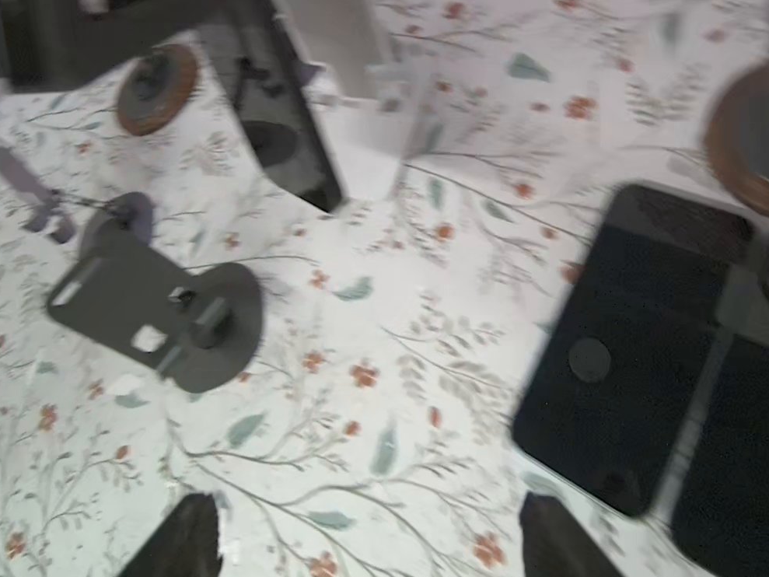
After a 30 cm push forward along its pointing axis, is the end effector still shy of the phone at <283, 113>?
no
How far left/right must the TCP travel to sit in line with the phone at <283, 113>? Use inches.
1.2 left
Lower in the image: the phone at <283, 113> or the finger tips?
the finger tips
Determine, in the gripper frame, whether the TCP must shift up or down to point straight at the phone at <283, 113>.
up
